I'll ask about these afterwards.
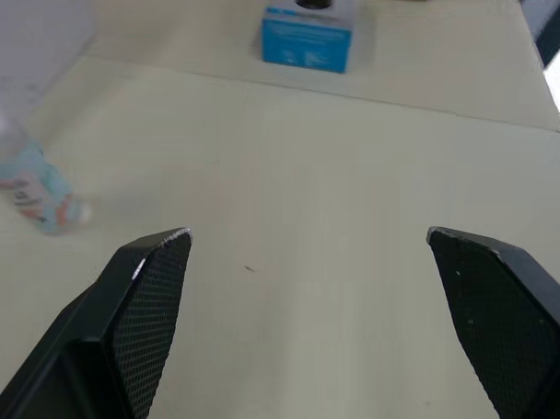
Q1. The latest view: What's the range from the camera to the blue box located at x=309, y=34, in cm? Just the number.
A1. 32

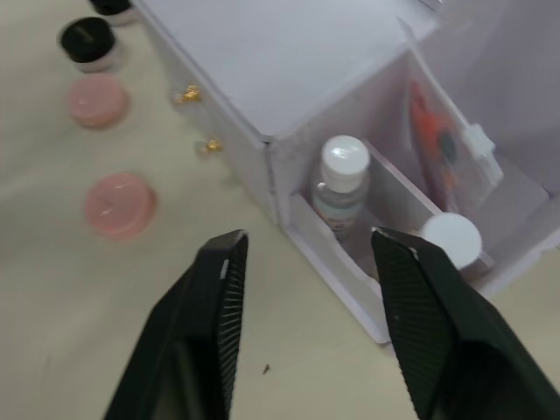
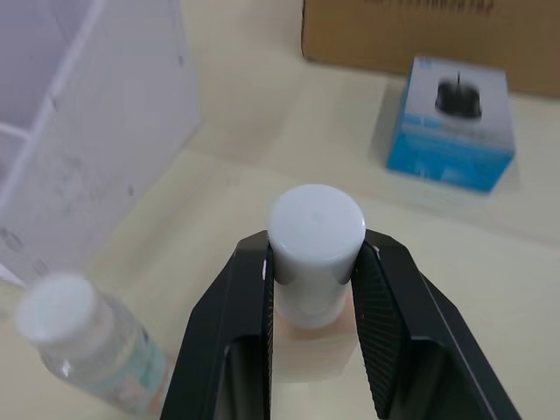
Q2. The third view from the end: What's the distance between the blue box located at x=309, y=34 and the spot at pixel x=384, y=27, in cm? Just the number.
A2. 12

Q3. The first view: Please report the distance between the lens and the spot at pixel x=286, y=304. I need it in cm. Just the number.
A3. 22

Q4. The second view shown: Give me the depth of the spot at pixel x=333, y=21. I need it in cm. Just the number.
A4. 21

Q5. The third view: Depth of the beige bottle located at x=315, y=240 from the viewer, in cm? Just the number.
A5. 8

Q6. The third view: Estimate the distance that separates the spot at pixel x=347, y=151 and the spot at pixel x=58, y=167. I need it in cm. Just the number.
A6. 22

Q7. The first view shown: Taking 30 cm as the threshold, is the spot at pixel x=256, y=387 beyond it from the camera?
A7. no

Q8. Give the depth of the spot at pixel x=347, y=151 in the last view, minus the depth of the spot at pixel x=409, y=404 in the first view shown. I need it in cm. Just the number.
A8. 12

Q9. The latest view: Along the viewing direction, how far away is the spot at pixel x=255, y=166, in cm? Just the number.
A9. 29

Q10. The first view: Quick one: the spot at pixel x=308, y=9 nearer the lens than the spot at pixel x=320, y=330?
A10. no

